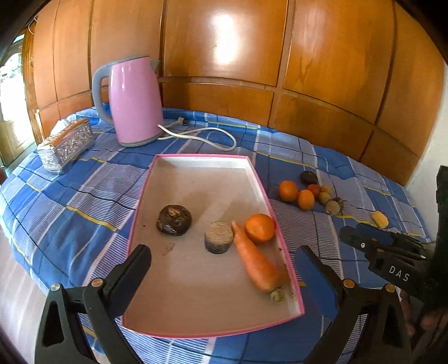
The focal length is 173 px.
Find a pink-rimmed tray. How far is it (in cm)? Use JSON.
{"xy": [213, 165], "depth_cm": 34.7}
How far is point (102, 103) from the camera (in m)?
0.344
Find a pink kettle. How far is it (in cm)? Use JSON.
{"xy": [132, 101], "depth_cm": 33.0}
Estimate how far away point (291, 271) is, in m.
0.176
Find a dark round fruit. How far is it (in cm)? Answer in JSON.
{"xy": [174, 220], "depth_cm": 21.8}
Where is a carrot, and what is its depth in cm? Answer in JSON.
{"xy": [256, 262], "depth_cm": 18.5}
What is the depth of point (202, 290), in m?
0.176
